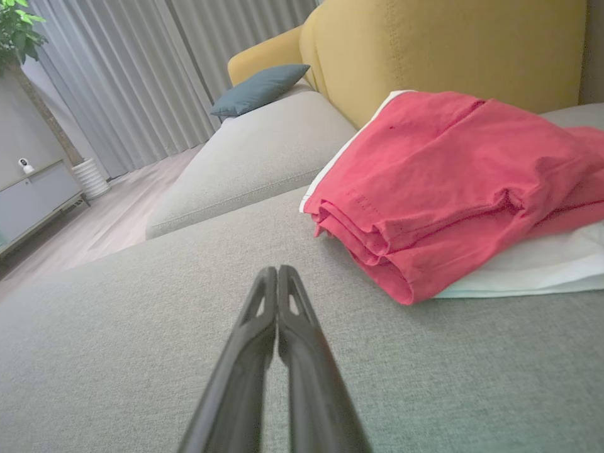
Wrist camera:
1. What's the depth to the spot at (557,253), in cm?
Its depth is about 19.7 centimeters.
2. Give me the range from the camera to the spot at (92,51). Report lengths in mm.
That's 3229 millimeters.
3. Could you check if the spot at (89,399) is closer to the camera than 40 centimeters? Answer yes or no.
Yes
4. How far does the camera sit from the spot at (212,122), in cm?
Depth: 365.8 centimeters.
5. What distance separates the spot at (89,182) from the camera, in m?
3.054 meters.
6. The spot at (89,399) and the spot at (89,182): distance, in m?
Estimated: 3.541 meters.
